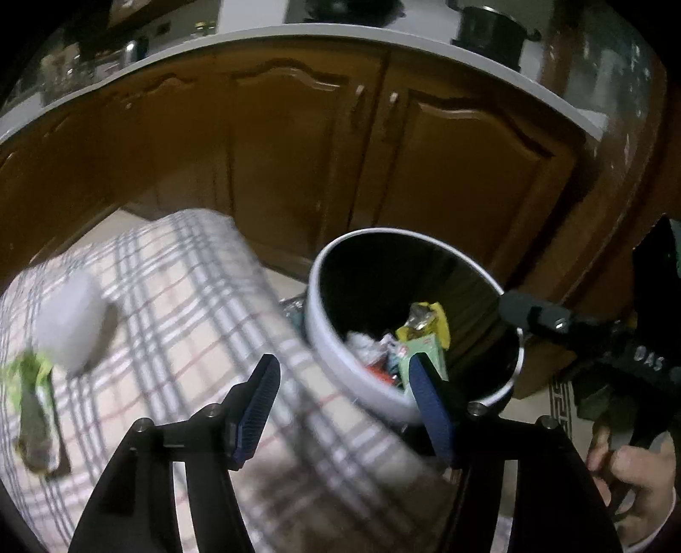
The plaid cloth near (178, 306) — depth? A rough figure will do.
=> 7 inches.
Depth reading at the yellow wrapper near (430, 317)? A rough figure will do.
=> 12 inches.
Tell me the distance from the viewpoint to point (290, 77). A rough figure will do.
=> 17 inches.
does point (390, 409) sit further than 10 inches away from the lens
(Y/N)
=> N.
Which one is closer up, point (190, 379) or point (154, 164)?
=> Point (190, 379).
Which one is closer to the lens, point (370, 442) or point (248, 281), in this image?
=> Point (370, 442).
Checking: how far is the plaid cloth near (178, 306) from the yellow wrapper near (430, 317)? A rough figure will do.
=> 10 inches.
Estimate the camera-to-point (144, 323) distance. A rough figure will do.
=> 6 inches.
